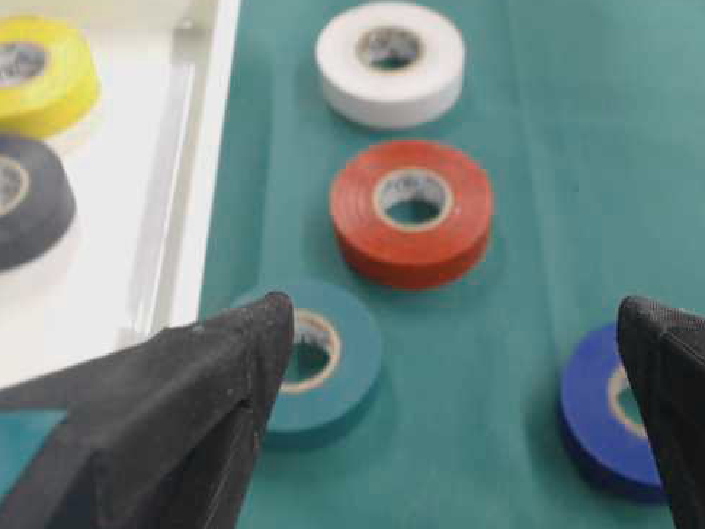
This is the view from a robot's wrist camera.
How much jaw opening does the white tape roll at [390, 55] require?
About 7.3 centimeters.
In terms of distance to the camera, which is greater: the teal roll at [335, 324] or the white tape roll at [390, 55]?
The white tape roll.
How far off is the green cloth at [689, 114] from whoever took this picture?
About 48.3 centimeters.
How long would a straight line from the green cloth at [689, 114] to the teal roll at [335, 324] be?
About 22.9 centimeters.
